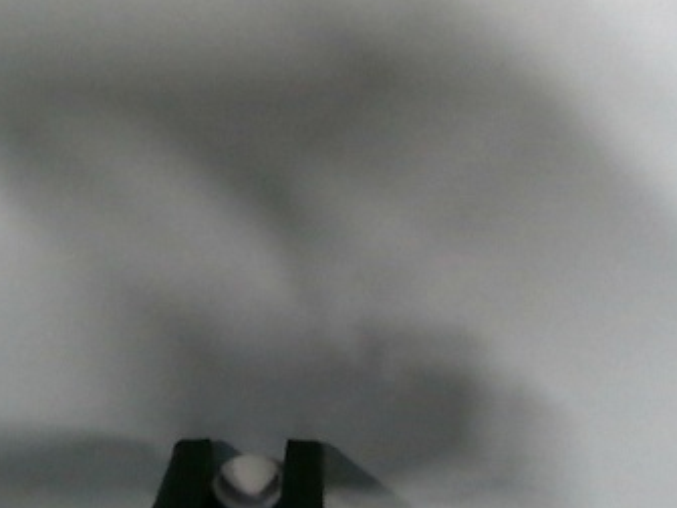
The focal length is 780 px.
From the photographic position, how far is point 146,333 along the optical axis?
0.502 feet

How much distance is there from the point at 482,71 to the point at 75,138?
0.074m

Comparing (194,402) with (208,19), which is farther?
(194,402)

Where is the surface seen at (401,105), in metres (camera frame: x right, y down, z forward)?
(0.011, -0.026, 0.138)

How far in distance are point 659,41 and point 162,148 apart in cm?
9.0

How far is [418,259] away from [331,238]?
0.66 inches

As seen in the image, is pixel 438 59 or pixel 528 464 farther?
pixel 528 464

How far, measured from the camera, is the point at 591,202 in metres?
0.145

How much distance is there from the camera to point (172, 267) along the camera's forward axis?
0.148 metres

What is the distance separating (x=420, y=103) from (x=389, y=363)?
0.169ft

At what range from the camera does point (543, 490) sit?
167mm

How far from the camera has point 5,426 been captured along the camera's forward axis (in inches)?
6.30

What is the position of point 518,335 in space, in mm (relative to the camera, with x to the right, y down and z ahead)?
(35, 16, 154)

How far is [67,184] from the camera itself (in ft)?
0.467

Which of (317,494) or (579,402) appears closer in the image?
(317,494)

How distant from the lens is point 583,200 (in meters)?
0.145

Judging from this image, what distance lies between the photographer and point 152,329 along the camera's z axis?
0.153m

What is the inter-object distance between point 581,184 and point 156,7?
0.082 metres

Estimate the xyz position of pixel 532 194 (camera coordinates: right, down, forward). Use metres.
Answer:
(0.036, -0.011, 0.144)

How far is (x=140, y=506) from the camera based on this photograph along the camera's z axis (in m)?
0.167

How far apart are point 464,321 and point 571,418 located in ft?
0.102
